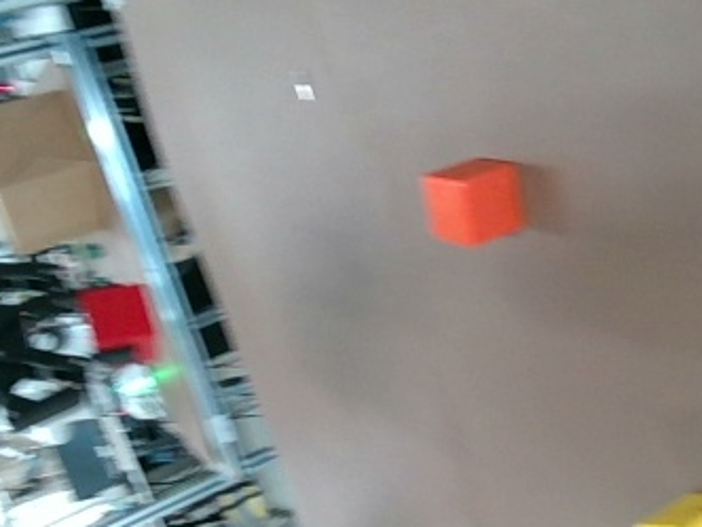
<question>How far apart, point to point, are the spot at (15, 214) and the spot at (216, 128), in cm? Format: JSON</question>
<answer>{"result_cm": 120.7}</answer>
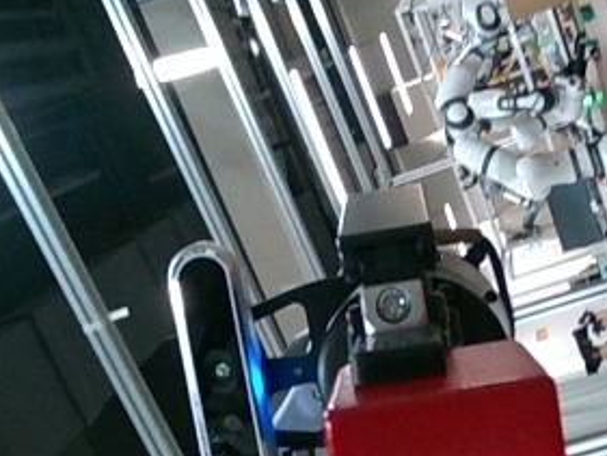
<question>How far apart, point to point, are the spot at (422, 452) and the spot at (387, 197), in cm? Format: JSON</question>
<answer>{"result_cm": 14.1}</answer>
